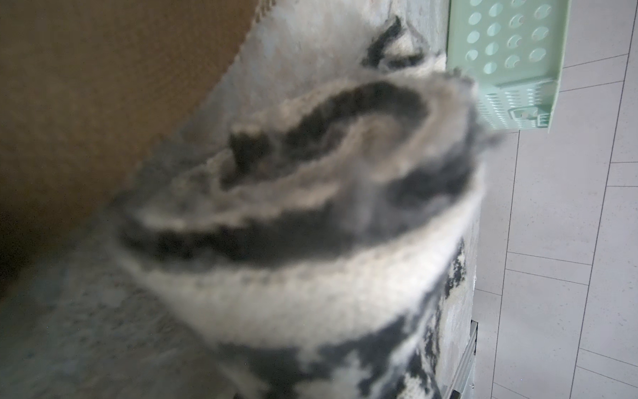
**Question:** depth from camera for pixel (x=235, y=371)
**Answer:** Approx. 4.8 centimetres.

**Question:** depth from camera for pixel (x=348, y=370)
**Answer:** Approx. 4.4 centimetres.

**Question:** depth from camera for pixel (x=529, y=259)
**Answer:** Approx. 53.6 centimetres.

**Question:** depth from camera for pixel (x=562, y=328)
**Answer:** Approx. 51.2 centimetres.

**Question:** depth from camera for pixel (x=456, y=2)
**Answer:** Approx. 22.6 centimetres.

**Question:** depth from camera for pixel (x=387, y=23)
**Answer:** Approx. 14.3 centimetres.

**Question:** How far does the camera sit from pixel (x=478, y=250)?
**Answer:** Approx. 59.6 centimetres.

